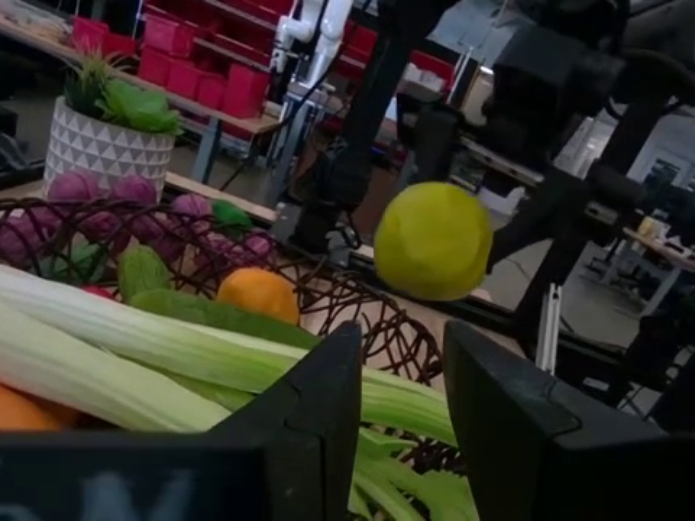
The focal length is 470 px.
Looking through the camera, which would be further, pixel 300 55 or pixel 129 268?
pixel 300 55

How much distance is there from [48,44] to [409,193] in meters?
2.39

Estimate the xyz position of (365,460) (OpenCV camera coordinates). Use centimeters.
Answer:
(0.7, 7.6, 17.7)

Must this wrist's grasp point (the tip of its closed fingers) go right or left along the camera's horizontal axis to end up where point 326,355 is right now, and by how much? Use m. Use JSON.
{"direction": "left", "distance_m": 0.018}

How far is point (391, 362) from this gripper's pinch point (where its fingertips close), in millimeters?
252

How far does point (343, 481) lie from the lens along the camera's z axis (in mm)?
81

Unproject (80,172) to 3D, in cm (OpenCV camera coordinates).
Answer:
(-29.8, -9.8, 53.3)

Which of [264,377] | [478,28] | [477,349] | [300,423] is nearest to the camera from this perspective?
[300,423]

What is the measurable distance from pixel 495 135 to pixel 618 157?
0.43 m

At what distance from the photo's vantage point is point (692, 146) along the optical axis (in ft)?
15.52

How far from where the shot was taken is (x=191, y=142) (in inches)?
152.11

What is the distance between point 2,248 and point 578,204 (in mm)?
373

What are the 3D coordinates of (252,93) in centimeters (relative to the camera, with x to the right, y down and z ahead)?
(-42.8, -75.9, 214.9)

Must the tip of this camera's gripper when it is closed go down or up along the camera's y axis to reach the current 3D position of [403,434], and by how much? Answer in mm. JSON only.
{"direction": "down", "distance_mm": 54}

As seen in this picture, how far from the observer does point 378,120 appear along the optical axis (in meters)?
0.63

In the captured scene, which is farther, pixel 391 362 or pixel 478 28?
pixel 478 28

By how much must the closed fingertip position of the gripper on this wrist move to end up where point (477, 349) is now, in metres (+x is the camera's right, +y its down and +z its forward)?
(0.010, -0.003, -0.022)

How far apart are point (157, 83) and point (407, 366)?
2.14 meters

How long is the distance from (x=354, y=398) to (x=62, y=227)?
1.051 feet

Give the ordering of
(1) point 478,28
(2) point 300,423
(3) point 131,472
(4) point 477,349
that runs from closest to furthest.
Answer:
1. (3) point 131,472
2. (2) point 300,423
3. (4) point 477,349
4. (1) point 478,28

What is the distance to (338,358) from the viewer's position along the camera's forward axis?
3.28 inches

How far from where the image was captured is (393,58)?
23.32 inches

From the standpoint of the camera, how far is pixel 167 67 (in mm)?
2072

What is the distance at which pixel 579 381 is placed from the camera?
2.506 feet

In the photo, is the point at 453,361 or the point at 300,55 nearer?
the point at 453,361

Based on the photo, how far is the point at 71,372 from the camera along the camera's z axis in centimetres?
19.8

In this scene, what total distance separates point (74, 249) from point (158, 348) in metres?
0.20
